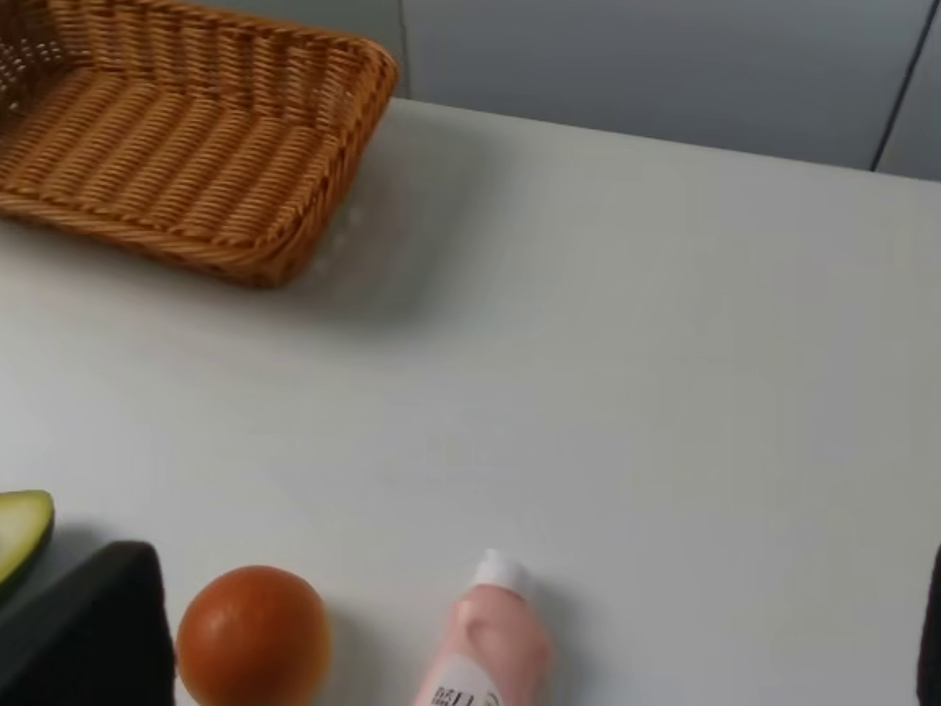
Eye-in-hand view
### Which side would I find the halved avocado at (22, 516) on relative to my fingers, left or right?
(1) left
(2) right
1

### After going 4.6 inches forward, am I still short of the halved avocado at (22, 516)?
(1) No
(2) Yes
2

